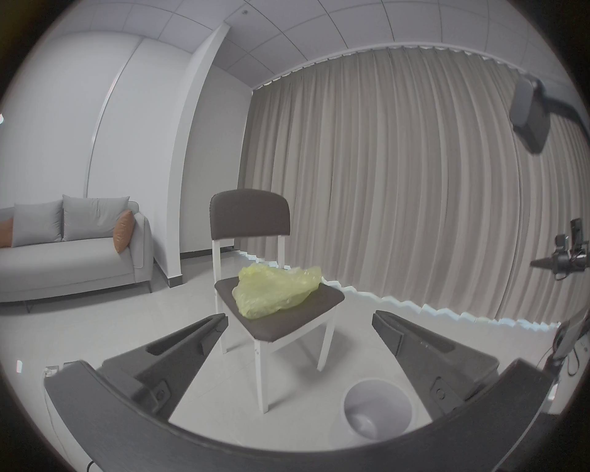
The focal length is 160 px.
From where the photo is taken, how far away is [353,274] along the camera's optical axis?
1550 millimetres

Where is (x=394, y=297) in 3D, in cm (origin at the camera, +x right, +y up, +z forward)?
(94.4, -58.2, 132.6)

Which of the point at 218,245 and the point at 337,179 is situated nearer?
the point at 218,245

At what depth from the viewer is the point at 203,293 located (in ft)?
3.864

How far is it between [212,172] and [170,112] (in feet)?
3.224

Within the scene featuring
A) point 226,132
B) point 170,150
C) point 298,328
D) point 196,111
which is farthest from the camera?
point 226,132

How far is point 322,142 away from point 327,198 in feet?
2.110

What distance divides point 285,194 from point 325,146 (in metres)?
0.722

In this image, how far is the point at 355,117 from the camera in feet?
4.532

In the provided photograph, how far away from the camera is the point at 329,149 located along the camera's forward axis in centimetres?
159.6

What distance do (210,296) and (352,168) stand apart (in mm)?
1757

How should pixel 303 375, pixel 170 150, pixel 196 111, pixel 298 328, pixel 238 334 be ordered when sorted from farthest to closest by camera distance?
pixel 196 111
pixel 170 150
pixel 238 334
pixel 303 375
pixel 298 328

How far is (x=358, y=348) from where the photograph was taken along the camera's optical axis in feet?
2.523

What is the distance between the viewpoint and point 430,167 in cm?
107.9

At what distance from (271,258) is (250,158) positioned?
1.535m

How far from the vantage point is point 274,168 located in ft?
6.414

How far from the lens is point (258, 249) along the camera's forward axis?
221.6 cm

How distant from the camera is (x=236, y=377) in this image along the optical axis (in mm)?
541

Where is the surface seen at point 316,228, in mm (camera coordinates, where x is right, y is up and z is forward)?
(224, 93, 1708)

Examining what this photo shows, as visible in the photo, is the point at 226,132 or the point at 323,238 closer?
the point at 323,238

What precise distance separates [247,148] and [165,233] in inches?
72.20

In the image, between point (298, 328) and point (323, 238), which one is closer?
point (298, 328)

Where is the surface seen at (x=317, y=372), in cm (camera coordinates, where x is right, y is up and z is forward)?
(10.3, -64.6, 61.2)
